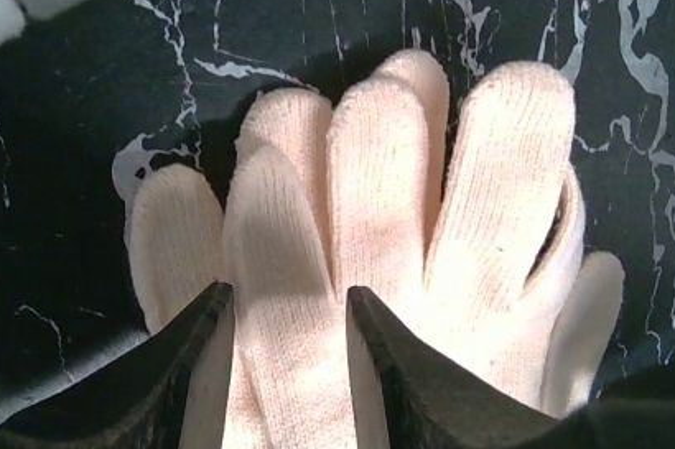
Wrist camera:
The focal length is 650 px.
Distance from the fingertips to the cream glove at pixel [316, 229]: 0.02 metres.
